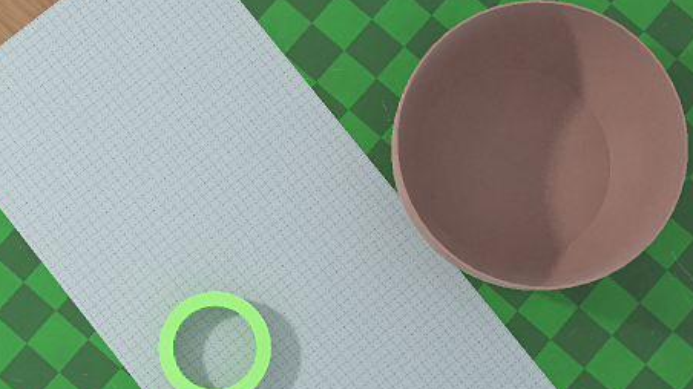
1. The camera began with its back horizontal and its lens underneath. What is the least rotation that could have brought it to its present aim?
9°
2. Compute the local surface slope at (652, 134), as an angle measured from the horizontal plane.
76°
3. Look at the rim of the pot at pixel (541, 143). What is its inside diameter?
9.5 in
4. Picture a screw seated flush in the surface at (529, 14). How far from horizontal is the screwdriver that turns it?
4°
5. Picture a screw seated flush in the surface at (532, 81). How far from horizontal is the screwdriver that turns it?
90°
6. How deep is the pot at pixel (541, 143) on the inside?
4.5 in
